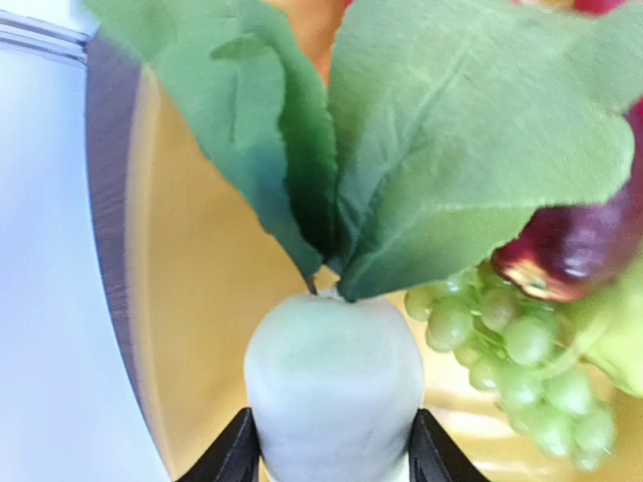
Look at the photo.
range delta point (96, 463) minus the yellow tub at (190, 291): 14.6 cm
point (474, 304) depth value: 12.6 cm
the white radish at (331, 378) depth from viewpoint: 7.0 cm
point (122, 238) observed depth: 25.5 cm
measured depth of point (282, 139): 6.6 cm
